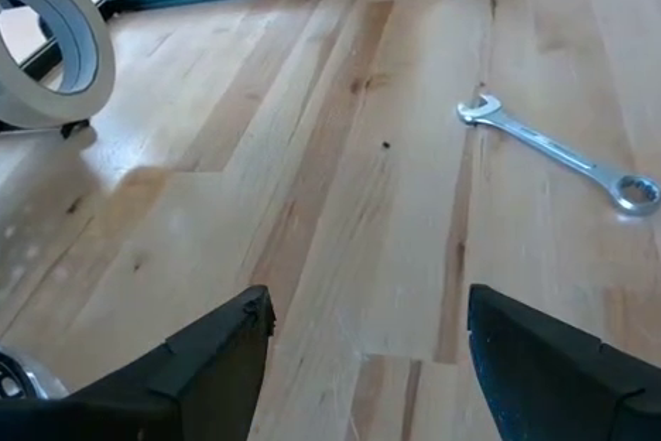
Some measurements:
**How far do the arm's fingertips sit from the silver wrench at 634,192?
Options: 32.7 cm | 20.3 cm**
20.3 cm

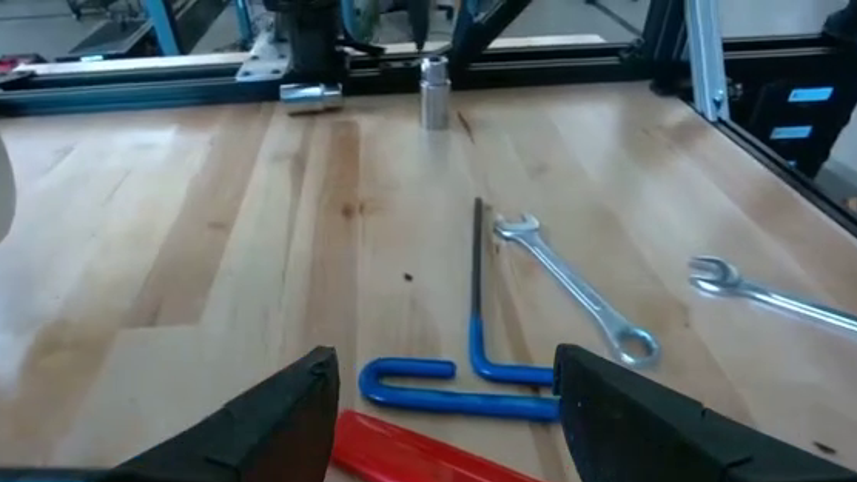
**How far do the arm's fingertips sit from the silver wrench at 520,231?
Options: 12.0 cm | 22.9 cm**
22.9 cm

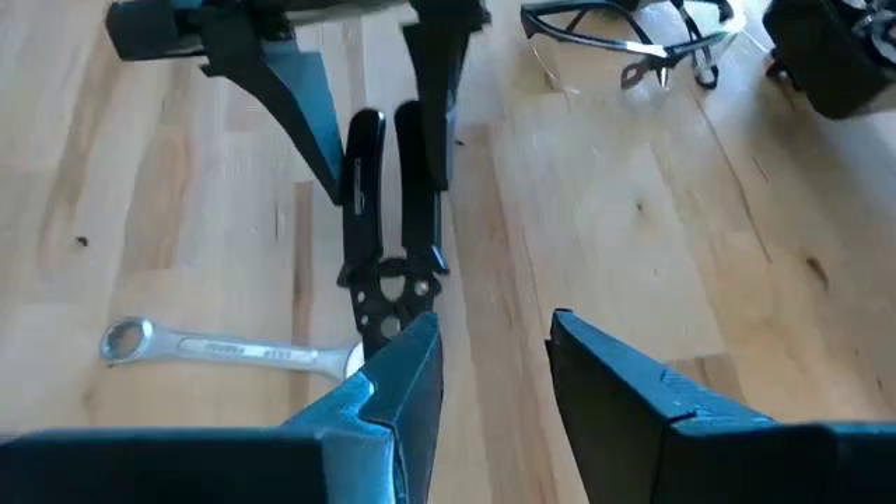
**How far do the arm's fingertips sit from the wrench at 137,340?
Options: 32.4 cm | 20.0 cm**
20.0 cm

